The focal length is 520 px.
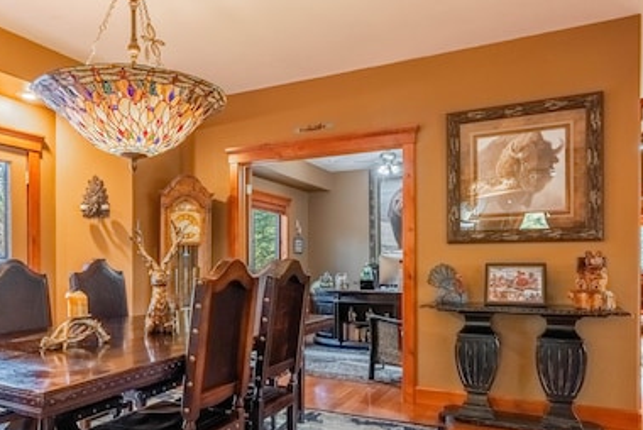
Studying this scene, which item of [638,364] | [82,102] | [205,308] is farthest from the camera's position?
[638,364]

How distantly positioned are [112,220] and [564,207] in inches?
141

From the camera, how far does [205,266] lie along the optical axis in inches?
191

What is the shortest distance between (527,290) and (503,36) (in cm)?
185

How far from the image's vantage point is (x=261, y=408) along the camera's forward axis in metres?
2.42

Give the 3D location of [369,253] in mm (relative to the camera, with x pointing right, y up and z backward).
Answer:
(718, -620, -8186)

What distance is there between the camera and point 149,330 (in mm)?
2401

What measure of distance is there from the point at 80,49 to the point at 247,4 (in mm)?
1511

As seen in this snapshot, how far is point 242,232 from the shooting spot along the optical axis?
4958mm

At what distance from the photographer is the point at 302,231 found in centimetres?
837

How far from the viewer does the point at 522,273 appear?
3.92m

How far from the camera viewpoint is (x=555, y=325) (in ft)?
11.9

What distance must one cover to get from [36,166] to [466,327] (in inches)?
146

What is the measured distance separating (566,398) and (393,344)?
4.94ft

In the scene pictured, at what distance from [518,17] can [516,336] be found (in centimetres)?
221

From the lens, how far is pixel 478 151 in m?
4.15

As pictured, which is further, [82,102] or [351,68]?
[351,68]

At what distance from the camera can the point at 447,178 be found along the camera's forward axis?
4235mm

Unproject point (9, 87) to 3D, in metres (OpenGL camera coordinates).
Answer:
(-2.39, 0.98, -3.81)

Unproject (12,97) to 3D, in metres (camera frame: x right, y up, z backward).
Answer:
(-2.51, 0.95, -4.03)

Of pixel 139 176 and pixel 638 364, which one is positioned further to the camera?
pixel 139 176

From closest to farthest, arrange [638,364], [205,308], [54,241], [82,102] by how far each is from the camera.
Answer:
[205,308] < [82,102] < [638,364] < [54,241]
